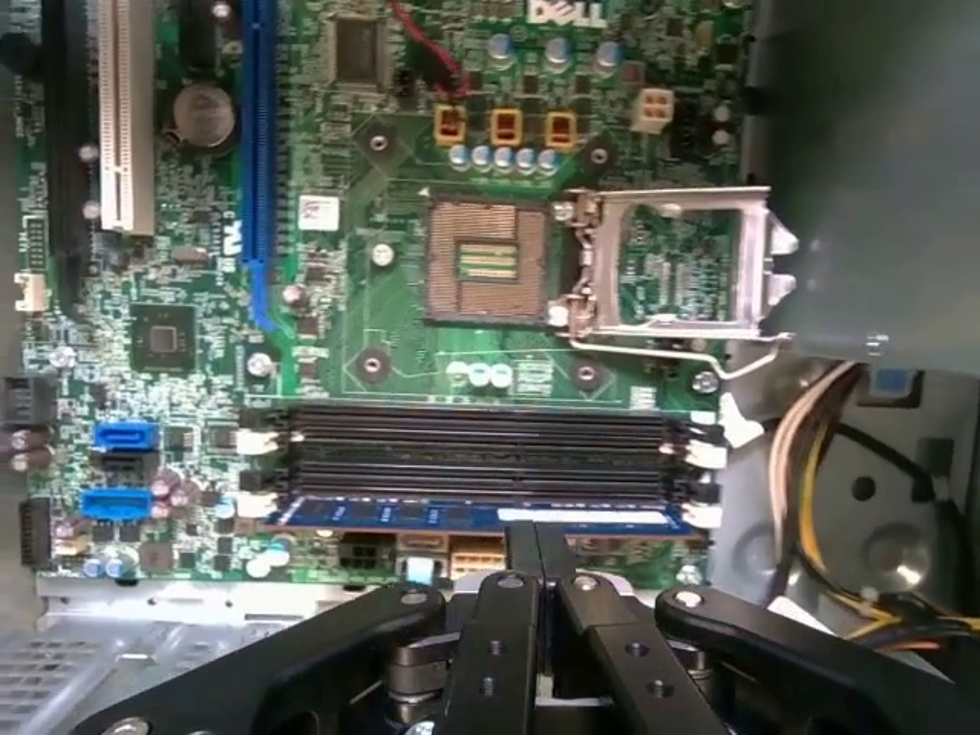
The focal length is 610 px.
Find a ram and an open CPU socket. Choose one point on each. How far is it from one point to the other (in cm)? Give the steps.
Ram: at (483, 516), depth ≈ 19.7 cm
Open CPU socket: at (489, 261), depth ≈ 20.8 cm
Gap across the image ≈ 8.5 cm
Depth gap = 20.8 − 19.7 = 1.1 cm
Total distance = √(gap across the image² + depth gap²) = √(8.5² + 1.1²) = 8.6 cm
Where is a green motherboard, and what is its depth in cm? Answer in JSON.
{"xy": [368, 329], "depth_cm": 21.0}
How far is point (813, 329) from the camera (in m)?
0.176
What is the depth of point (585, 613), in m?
0.104
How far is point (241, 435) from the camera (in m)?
0.194
